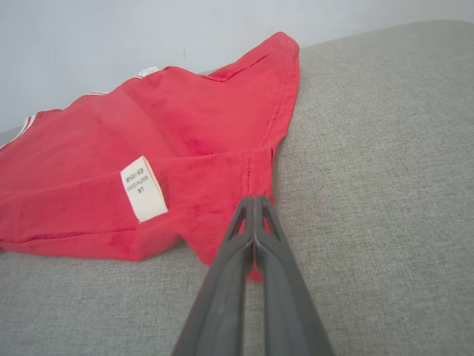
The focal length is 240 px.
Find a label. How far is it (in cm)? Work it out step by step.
Location: (143, 189)
Edges: (132, 162), (153, 216)
Span in the image = sqrt((153 - 132)^2 + (216 - 162)^2) = 58 px
True span ≈ 3.4 cm
Depth = focal length * true span / span in the image = 240 * 3.4 / 58 = 14.1 cm
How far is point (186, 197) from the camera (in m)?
0.151
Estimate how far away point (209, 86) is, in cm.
27.6
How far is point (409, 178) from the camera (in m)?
0.145
